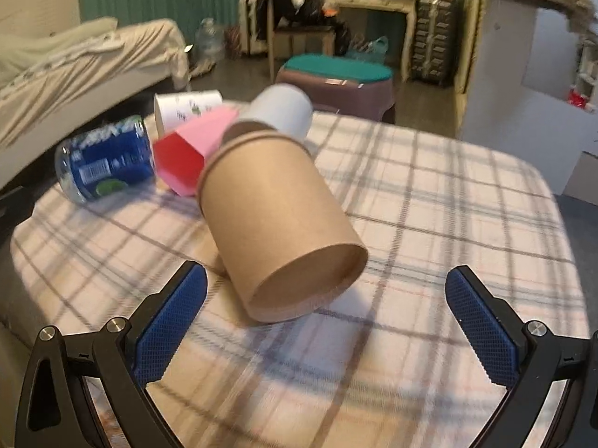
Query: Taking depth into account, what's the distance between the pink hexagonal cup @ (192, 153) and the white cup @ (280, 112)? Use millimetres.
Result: About 88 mm, straight-line.
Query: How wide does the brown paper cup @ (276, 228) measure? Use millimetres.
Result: My estimate is 70 mm.
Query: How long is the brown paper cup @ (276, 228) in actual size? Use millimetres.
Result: Somewhere around 113 mm.
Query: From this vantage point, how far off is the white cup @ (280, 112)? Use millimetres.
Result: Approximately 254 mm.
